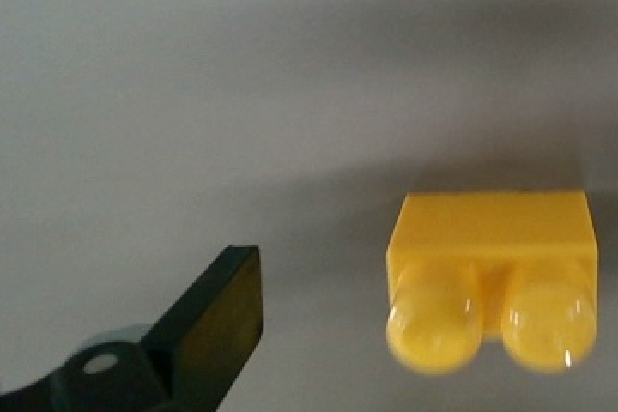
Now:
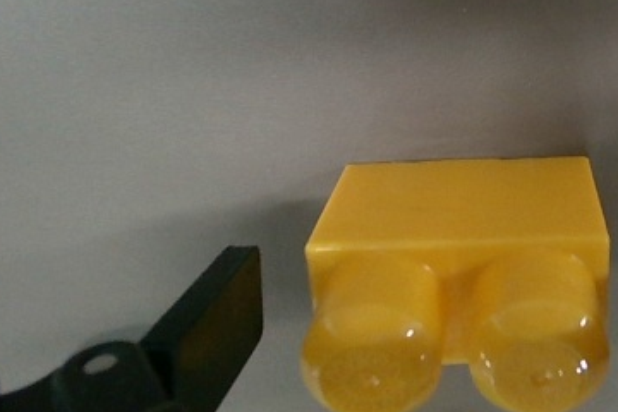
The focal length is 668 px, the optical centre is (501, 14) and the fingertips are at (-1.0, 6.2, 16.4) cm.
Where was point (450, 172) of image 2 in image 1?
[483, 202]
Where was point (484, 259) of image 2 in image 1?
[509, 262]
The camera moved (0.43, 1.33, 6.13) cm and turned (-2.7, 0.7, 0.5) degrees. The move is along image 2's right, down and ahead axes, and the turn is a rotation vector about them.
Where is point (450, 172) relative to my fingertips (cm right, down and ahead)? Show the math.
Match in image 1: (483, 202)
Lens distortion: small
With the camera's turn undone = (483, 202) rotated by (2.7, -0.7, -0.5) degrees = (477, 169)
Shift in x = 477 - 450 = 27 px
Pixels from centre = 477 - 501 = -24 px
Depth = (focal length * move right - pixels from centre * move ahead) / shift = (668 * 0.43 - (-24) * 6.13) / 27 = (287.24 - (-147.12)) / 27 = 434.36 / 27 = 16.1 cm
Right of the camera = (x - centre x) * depth / focal length = (450 - 501) * 16.1 / 668 = -1.2 cm
Down from the camera = (y - centre y) * depth / focal length = (172 - 14) * 16.1 / 668 = 3.8 cm
Offset = (right, down, depth) - fingertips = (-1.2, 3.8, 16.1) - (-1.0, 6.2, 16.4) = (-0.2, -2.4, -0.3) cm
Between the fingers? no
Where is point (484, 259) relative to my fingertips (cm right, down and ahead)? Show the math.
Match in image 1: (509, 262)
Lens distortion: small
With the camera's turn undone = (509, 262) rotated by (2.7, -0.7, -0.5) degrees = (503, 227)
Shift in y = 227 - 259 = -32 px
Pixels from centre = 227 - 14 = 213 px
Depth = (focal length * move down - pixels from centre * move ahead) / shift = (668 * 1.33 - 213 * 6.13) / (-32) = (888.44 - 1305.69) / (-32) = -417.25 / (-32) = 13.0 cm
Right of the camera = (x - centre x) * depth / focal length = (484 - 501) * 13.0 / 668 = -0.3 cm
Down from the camera = (y - centre y) * depth / focal length = (259 - 14) * 13.0 / 668 = 4.8 cm
Offset = (right, down, depth) - fingertips = (-0.3, 4.8, 13.0) - (-1.0, 6.2, 16.4) = (0.7, -1.4, -3.4) cm
Between the fingers? maybe
